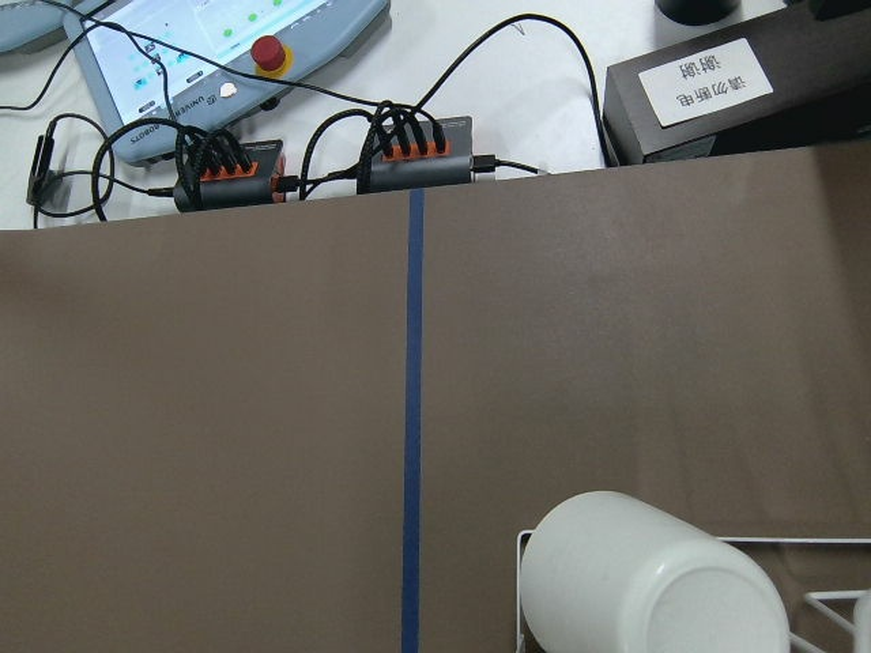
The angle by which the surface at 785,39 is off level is 0°.
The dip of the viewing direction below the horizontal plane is 71°.
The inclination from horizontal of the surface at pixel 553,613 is 60°.
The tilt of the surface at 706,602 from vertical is 72°.
